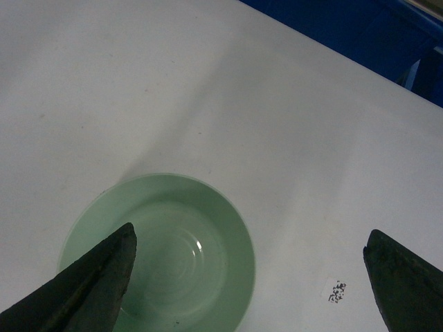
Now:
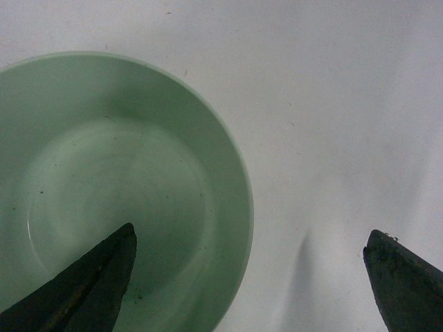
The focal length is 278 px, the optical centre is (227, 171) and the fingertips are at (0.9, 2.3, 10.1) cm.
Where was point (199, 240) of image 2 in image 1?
[217, 284]
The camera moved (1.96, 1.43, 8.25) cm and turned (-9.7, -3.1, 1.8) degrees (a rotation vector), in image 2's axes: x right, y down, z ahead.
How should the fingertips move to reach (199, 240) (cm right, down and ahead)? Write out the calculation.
Same point in image 1: (217, 284)
Lens distortion: small
With the camera's turn undone = (217, 284) rotated by (9.7, 3.1, -1.8) degrees = (235, 232)
Shift in x = 235 - 199 = 36 px
Pixels from centre = 235 - 227 = 8 px
Depth = (focal length * move right - pixels from centre * move ahead) / shift = (278 * 1.96 - 8 * 8.25) / 36 = (544.88 - 66) / 36 = 478.88 / 36 = 13.3 cm
Right of the camera = (x - centre x) * depth / focal length = (199 - 227) * 13.3 / 278 = -1.3 cm
Down from the camera = (y - centre y) * depth / focal length = (240 - 171) * 13.3 / 278 = 3.3 cm
Offset = (right, down, depth) - fingertips = (-1.3, 3.3, 13.3) - (0.9, 2.3, 10.1) = (-2.2, 1.0, 3.2) cm
Between the fingers? no
